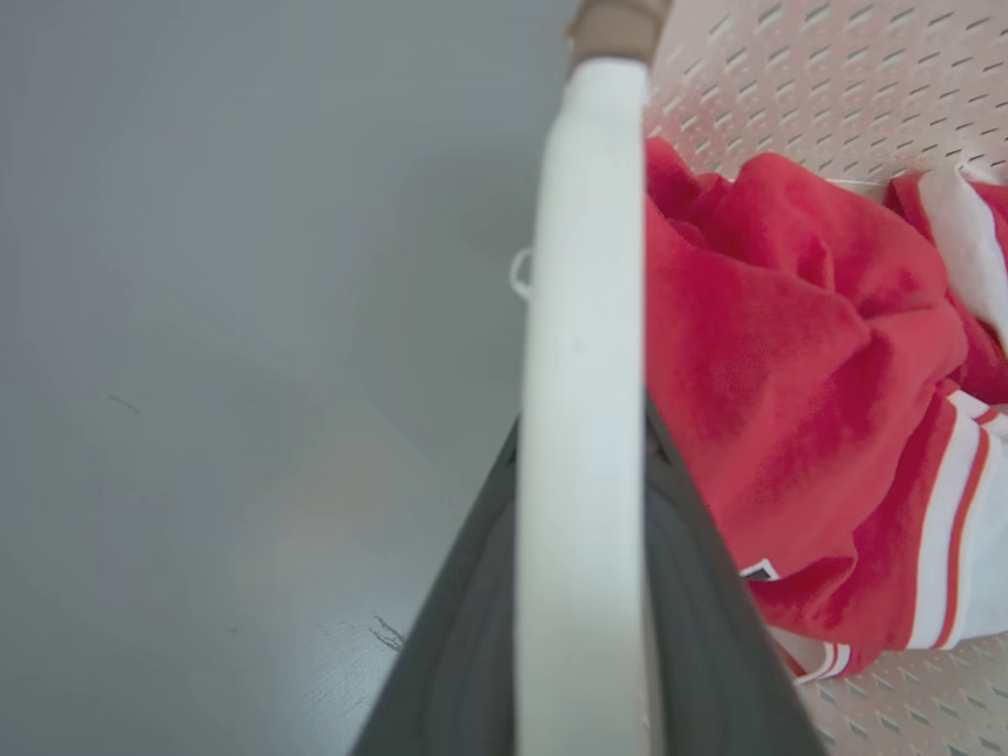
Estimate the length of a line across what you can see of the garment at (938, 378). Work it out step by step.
True size ≈ 14.9 cm
Edges: (926, 647), (948, 170)
Apparent size = √((948 - 926)² + (647 - 170)²) = 478 px
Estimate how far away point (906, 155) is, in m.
0.16
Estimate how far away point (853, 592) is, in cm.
14.3
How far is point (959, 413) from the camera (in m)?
0.14
